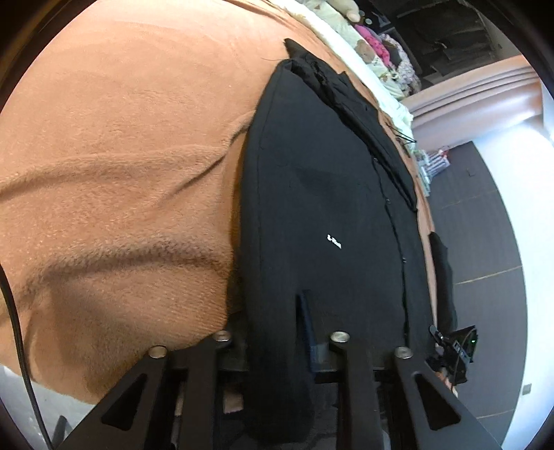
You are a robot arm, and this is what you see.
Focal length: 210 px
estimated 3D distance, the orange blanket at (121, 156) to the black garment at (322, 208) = 14.3 cm.
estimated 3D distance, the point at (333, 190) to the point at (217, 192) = 11.2 cm.
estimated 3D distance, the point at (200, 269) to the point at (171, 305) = 2.3 cm.
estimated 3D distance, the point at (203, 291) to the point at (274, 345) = 4.2 cm.
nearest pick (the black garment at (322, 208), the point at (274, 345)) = The point at (274, 345).
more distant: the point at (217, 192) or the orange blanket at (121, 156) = The point at (217, 192).
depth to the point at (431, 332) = 29.8 cm.
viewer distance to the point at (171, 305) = 8.3 cm.
